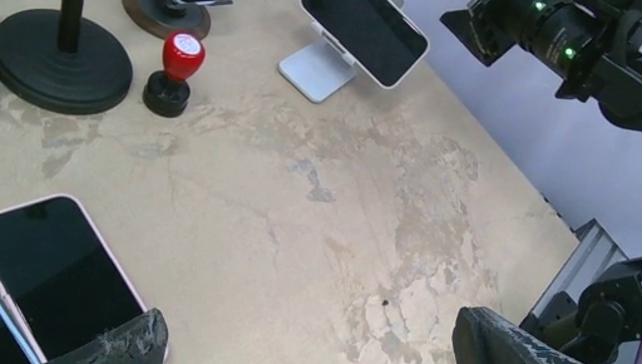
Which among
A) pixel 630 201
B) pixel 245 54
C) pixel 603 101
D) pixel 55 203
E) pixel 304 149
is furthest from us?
pixel 630 201

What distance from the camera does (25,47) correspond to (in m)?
0.47

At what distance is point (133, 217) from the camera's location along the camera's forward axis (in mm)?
444

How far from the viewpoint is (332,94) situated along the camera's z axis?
0.67 metres

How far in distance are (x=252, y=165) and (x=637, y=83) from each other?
0.35 meters

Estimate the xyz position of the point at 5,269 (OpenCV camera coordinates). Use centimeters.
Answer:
(-20.9, 5.8, 36.3)

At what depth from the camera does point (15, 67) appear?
45.5cm

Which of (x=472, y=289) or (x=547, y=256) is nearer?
(x=472, y=289)

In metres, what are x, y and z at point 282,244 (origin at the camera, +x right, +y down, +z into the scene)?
(-0.035, 0.058, 0.500)

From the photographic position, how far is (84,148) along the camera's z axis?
461 mm

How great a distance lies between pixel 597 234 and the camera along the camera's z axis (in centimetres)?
78.0

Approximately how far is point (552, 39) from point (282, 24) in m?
0.34

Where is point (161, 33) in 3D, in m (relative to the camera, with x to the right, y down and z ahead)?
(-0.164, -0.152, 0.579)

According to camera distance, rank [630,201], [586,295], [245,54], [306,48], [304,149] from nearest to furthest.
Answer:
[586,295]
[304,149]
[245,54]
[306,48]
[630,201]

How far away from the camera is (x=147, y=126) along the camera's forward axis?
505 millimetres

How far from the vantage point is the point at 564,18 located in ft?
1.54

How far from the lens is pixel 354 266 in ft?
1.72

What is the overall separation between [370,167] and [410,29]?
159mm

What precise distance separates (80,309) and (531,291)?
500mm

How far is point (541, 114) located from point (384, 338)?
18.50 inches

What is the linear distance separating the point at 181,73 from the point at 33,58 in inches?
4.65

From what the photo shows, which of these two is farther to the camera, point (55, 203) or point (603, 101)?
point (603, 101)

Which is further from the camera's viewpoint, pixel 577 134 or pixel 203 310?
pixel 577 134
